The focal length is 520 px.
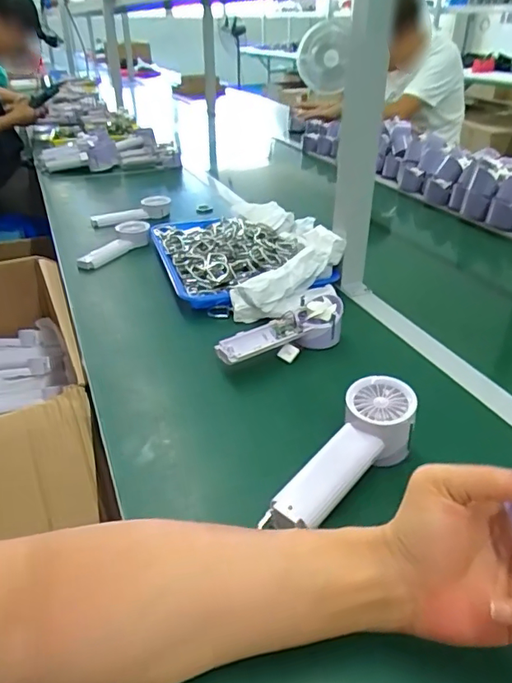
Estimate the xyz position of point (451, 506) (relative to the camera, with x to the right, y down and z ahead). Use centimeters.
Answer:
(11.7, 9.9, 30.8)

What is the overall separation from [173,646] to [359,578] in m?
0.12

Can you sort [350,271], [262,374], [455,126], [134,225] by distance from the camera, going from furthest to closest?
[455,126] > [134,225] > [350,271] > [262,374]

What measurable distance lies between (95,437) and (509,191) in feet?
3.12

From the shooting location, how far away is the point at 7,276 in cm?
93.8

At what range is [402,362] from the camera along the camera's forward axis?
26.20 inches

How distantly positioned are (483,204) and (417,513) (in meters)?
0.96

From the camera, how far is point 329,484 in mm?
432

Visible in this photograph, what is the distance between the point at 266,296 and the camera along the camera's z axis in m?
0.73

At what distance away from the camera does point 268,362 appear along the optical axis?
647 mm

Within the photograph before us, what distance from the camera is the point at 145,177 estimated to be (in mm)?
1553

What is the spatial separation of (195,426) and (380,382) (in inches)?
7.74

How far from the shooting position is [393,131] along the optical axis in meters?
1.45

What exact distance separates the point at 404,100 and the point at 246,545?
2.02 meters

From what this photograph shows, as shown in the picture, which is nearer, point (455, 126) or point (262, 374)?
point (262, 374)

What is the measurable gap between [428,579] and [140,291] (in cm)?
62.3

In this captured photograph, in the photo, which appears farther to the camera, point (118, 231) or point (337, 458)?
point (118, 231)

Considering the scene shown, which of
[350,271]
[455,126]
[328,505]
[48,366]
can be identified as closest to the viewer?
[328,505]

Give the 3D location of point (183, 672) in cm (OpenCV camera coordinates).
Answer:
(-4.4, 20.2, 31.4)

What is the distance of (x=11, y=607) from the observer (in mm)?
291

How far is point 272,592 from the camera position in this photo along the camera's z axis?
12.36 inches

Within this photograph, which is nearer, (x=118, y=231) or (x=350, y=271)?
(x=350, y=271)

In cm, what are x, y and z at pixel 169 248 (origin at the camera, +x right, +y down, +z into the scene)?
(-15.4, -16.4, 91.2)
